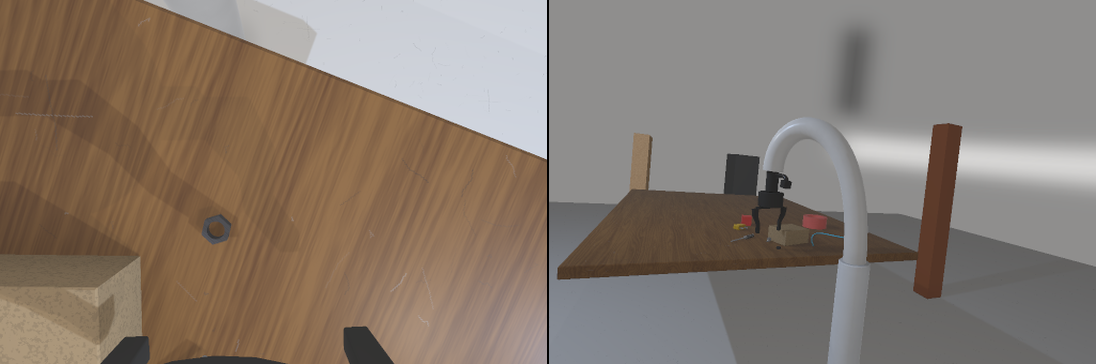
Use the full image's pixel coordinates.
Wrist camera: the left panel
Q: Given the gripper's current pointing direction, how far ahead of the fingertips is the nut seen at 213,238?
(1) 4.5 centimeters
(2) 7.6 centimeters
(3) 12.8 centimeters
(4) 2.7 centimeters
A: 1
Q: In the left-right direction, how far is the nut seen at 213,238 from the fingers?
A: 1.9 centimeters to the left.
